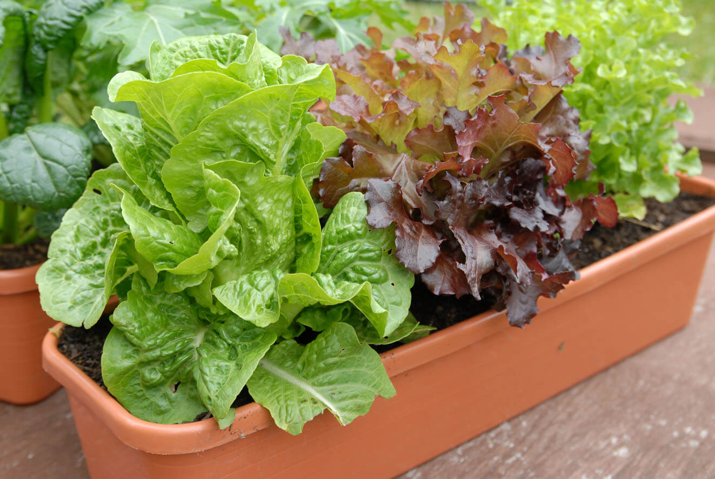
Q: In the real world, how wide is the green romaine lettuce at (226, 245)? (Unit: mm) No need to be exact. Digits only.
A: 282
